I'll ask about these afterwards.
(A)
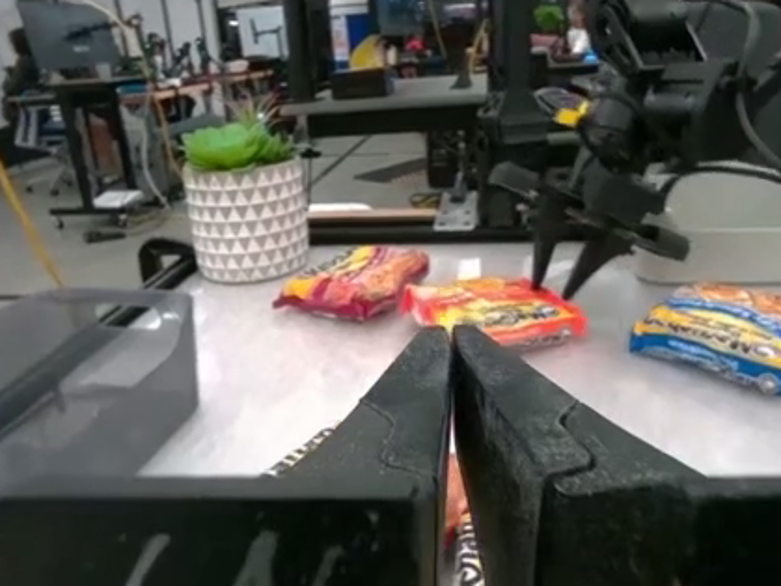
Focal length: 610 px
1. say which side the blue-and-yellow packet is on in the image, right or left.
Right
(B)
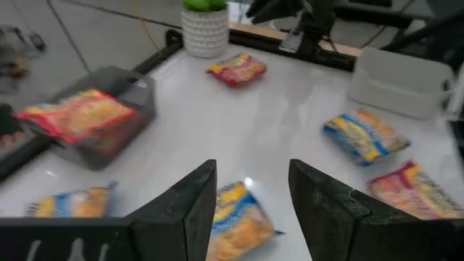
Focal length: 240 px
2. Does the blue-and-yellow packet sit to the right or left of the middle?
Right
